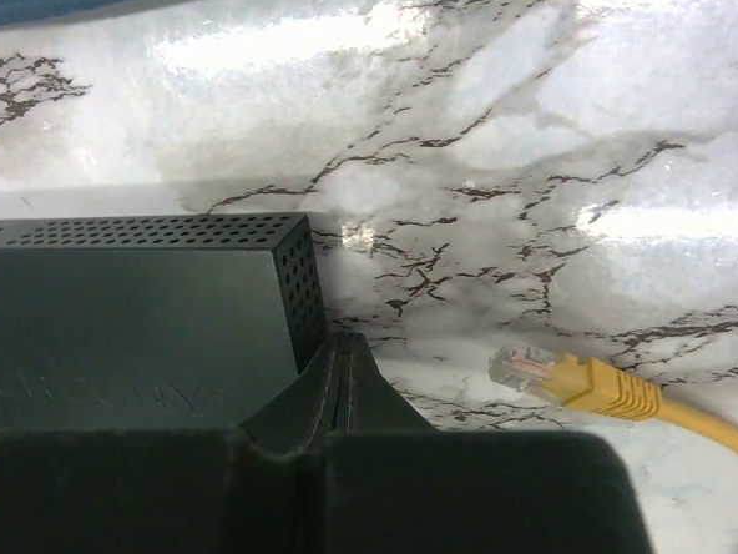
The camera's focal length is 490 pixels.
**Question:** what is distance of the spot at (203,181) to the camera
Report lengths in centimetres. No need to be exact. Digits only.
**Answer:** 14

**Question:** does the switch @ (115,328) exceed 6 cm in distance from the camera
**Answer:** Yes

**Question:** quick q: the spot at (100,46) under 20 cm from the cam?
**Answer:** Yes

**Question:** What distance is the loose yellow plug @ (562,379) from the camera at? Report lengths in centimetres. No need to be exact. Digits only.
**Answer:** 12

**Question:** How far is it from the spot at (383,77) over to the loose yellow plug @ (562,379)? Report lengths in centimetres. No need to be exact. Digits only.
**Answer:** 8

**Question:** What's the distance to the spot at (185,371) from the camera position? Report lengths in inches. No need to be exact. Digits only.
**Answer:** 5

